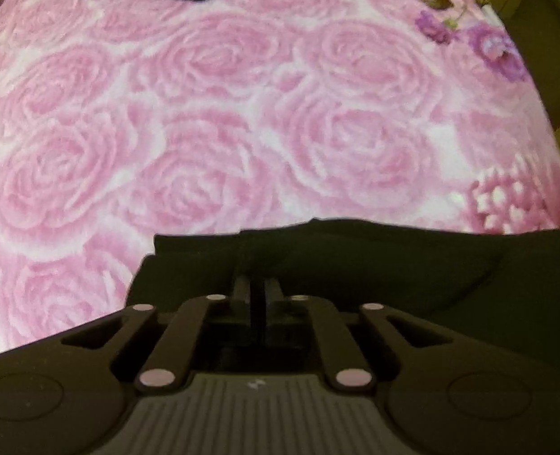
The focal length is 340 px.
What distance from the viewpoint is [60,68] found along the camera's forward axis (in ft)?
0.83

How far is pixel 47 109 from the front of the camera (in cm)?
23.7

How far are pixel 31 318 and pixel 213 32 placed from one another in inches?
11.24

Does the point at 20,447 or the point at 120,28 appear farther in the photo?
the point at 120,28

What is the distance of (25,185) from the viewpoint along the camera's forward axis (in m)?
0.21

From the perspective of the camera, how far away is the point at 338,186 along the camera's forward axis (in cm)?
22.8

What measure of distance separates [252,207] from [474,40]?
32.3cm

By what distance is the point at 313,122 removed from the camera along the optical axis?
0.24 metres

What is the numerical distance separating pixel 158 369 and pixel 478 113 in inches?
12.51

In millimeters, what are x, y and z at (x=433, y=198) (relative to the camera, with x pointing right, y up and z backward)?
(114, 20, -231)

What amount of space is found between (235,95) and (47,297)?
208 mm

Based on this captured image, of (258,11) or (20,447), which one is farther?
(258,11)

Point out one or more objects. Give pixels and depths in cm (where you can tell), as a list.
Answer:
- black garment (397, 269)
- pink rose-patterned bed cover (218, 115): 24.0 cm

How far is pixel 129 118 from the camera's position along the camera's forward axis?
23.7 centimetres

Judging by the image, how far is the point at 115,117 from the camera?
0.774ft

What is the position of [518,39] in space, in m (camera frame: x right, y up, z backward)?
(1.222, 0.912, -1.171)

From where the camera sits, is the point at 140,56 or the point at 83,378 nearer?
the point at 83,378

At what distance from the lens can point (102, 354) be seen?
0.07 meters
